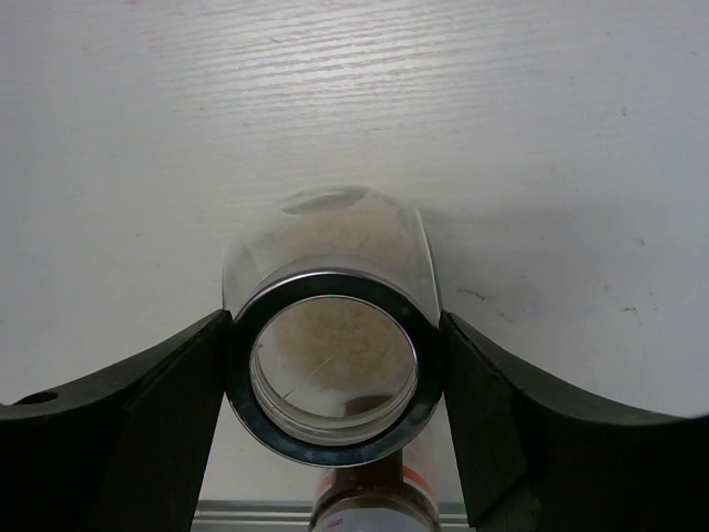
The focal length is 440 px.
**Can you tell how far the spot at (214, 399) is from the camera in centimetres? Leave out the unit.**
12.6

**How far is the spot at (421, 210) from me, looking through this camera in centimetres? Leave out the unit.**
22.6

**How far from the camera would you say the spot at (184, 153) is in centimetres? Leave out the unit.**
22.7

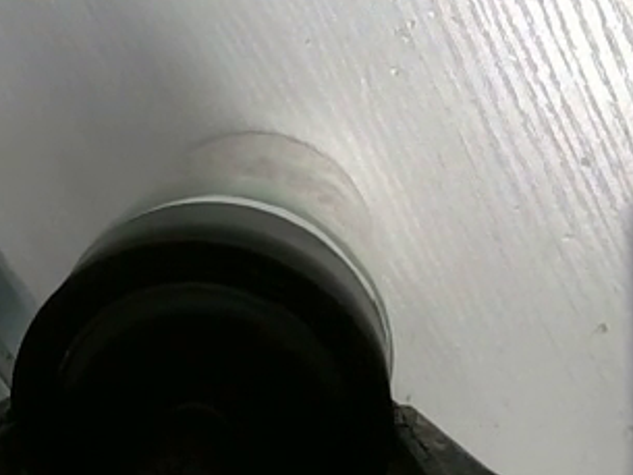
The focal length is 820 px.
**Can you tell how far the spot at (9, 357) is from the camera in centimetres? Leave out the unit.**
24.5

**How far is the spot at (528, 262) from me, looking through this camera in centimetres? Leave out the unit.**
22.9

**How far from the camera would you say the spot at (3, 444) is in centimetres? Leave out the unit.**
11.6

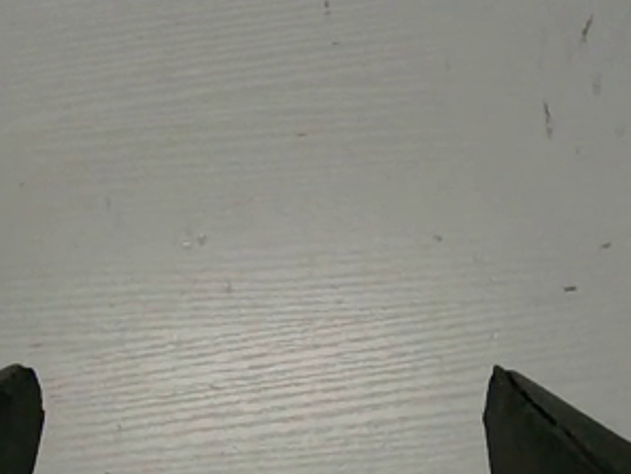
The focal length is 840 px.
**Can you tell how far the spot at (491, 151) is from the camera in centimetres? Leave out the unit.**
33.0

**How far is the spot at (430, 319) from me, looking through this camera in centimetres? Leave out the unit.**
30.8

**How far from the camera would you say the spot at (542, 160) is in centimetres? Leave out the unit.**
32.7

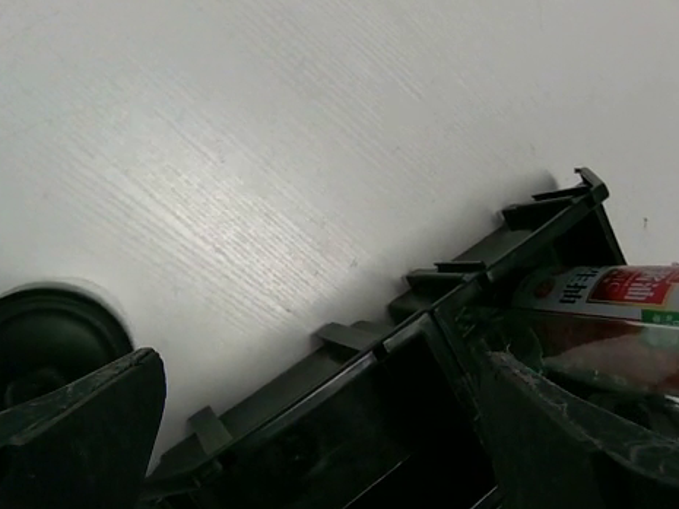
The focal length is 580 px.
**Can you tell how far the spot at (192, 213) is from the camera in centimetres? Leave out the unit.**
32.7

**How far is the spot at (447, 37) from me, looking through this camera in centimetres? Leave out the unit.**
39.5

**How far from the camera would you say the spot at (183, 105) is in centimetres? Leave out the unit.**
32.7

